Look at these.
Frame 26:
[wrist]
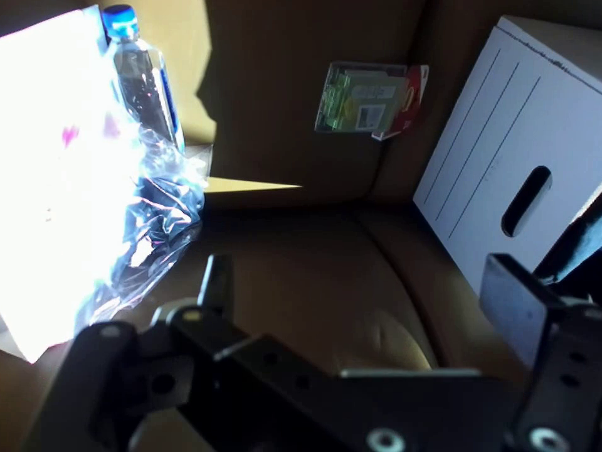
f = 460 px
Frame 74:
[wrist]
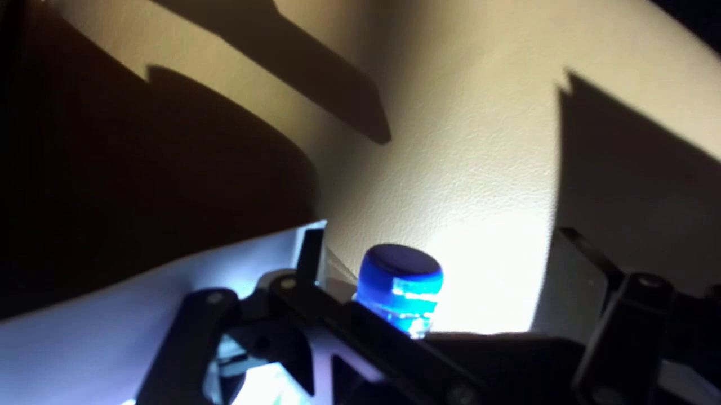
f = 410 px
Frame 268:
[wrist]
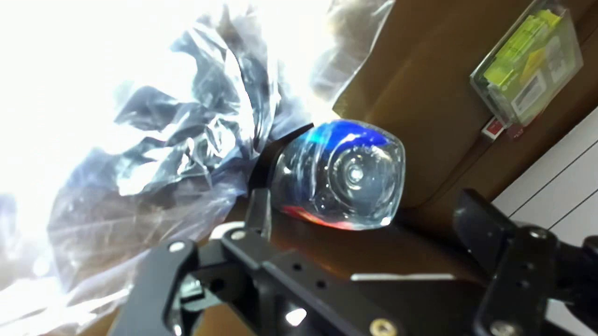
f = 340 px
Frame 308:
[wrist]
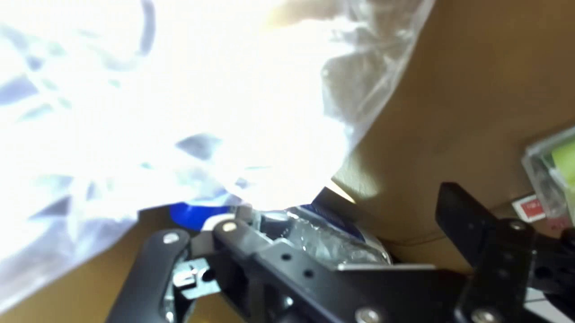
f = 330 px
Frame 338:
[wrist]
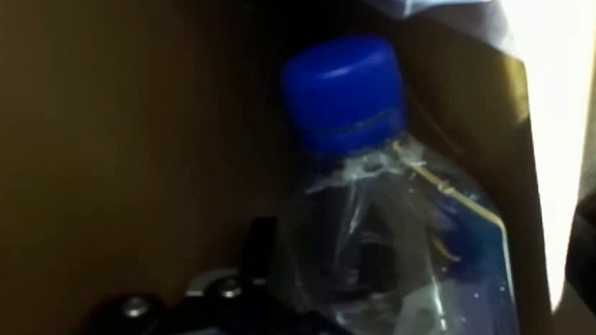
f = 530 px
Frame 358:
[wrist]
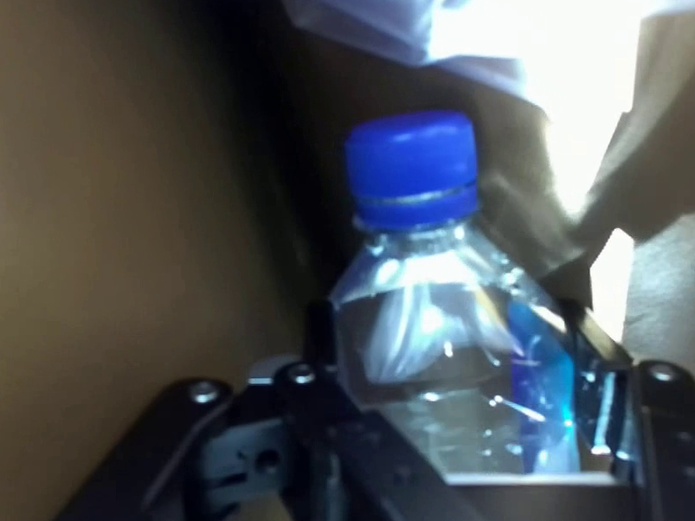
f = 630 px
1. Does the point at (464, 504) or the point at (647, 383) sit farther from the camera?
The point at (647, 383)
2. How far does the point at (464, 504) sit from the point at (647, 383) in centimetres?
6.0cm
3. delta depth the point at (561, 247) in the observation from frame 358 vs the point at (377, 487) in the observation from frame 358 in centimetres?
7.4cm
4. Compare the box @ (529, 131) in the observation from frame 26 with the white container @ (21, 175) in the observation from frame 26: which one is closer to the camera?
The white container
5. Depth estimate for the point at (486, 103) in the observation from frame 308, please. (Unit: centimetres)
15.6cm
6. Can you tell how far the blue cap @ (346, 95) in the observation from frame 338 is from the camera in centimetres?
13.4cm
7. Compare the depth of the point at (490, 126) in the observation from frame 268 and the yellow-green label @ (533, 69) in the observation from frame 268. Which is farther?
The point at (490, 126) in the observation from frame 268
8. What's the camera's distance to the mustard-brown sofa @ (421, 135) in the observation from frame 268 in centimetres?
34.6cm
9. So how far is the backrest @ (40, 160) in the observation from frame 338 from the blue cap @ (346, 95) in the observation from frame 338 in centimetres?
7.1cm
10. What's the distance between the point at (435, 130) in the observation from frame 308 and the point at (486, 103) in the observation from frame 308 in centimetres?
2.6cm
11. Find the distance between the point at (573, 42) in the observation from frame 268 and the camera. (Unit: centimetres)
31.1cm
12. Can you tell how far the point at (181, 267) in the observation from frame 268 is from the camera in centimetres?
9.8cm
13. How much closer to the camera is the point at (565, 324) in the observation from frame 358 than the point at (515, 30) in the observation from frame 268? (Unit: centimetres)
13.7cm
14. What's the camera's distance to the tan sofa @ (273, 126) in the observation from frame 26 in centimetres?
60.9cm
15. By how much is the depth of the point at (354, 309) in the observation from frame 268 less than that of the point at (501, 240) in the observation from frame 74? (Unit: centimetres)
13.9cm
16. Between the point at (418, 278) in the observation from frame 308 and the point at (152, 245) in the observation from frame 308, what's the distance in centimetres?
8.0cm
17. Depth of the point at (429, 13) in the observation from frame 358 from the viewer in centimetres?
13.6cm
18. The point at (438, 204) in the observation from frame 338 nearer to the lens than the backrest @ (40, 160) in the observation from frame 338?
No
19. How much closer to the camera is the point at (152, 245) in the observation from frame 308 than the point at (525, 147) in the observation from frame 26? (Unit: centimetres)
46.6cm
